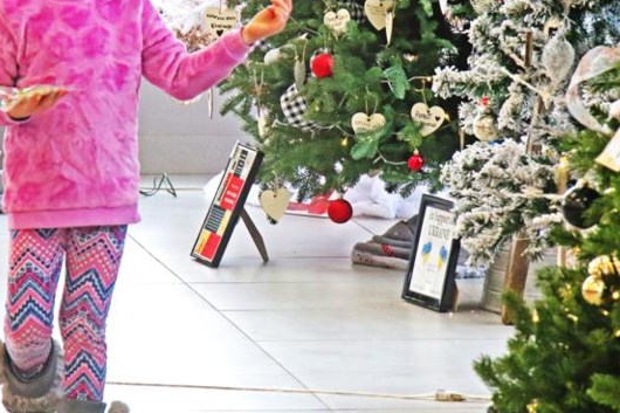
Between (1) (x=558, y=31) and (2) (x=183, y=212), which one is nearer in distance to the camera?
(1) (x=558, y=31)

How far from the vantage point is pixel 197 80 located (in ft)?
22.0

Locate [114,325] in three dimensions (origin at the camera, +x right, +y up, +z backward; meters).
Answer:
(-0.66, -0.40, -9.82)

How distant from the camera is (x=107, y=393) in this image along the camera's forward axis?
8.17 meters

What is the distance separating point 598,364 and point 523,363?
177 mm

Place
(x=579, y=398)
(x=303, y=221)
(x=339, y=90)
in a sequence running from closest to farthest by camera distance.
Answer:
(x=579, y=398) → (x=339, y=90) → (x=303, y=221)

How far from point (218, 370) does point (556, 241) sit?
294 centimetres

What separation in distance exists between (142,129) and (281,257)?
510 centimetres

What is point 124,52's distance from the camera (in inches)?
263

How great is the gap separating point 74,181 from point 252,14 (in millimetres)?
5232

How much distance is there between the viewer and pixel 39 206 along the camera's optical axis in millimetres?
6508

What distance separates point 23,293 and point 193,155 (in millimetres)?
10951

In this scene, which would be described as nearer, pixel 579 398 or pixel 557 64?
pixel 579 398

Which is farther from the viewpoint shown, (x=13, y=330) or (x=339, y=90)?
(x=339, y=90)

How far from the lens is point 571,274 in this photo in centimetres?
563

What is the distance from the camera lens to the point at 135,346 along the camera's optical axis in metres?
9.26

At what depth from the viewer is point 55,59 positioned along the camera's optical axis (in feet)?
21.5

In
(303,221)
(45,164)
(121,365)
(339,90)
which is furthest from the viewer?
(303,221)

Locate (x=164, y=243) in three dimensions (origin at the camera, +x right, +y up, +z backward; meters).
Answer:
(-0.64, -0.17, -12.96)

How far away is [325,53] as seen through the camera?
11.3 m

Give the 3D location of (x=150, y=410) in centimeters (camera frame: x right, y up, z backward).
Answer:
(-43, -54, -786)

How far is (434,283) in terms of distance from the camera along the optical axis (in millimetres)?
10524

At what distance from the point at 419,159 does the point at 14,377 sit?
4380 mm
